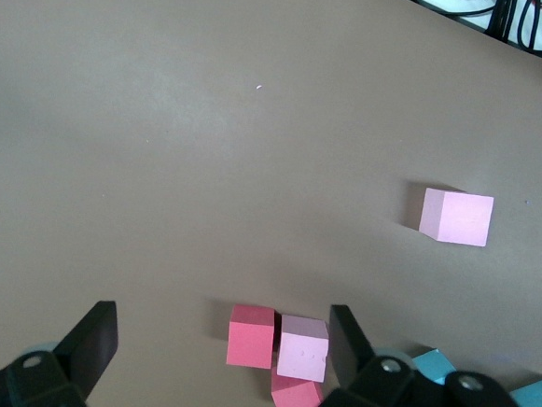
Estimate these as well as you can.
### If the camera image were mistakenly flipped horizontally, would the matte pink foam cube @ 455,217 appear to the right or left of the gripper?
left

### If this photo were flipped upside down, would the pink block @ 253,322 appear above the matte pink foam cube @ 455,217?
yes

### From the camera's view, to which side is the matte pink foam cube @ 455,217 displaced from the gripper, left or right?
right

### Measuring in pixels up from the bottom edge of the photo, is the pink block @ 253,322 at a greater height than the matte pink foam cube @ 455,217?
no

